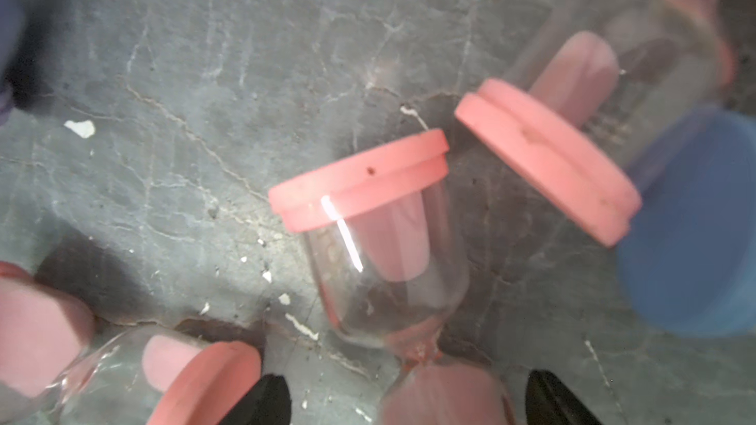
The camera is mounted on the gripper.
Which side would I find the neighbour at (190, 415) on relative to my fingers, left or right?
left
